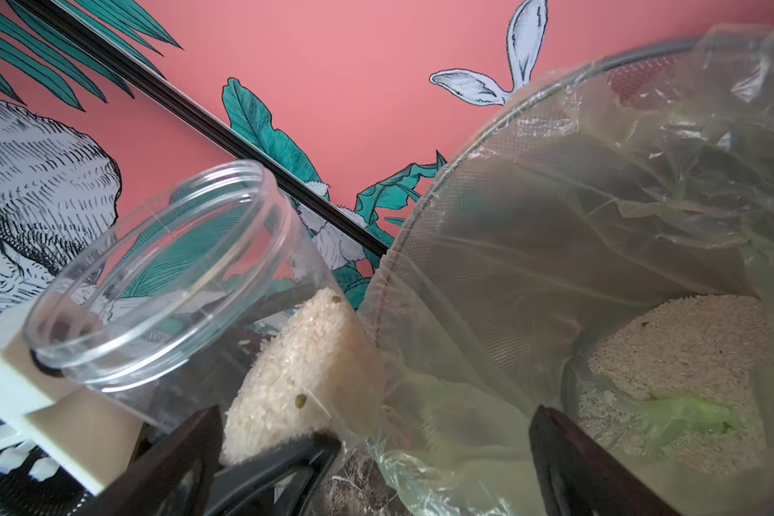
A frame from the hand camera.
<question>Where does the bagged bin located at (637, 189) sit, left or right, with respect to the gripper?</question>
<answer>right</answer>
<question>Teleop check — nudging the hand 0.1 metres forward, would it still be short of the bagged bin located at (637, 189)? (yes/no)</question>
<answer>yes</answer>
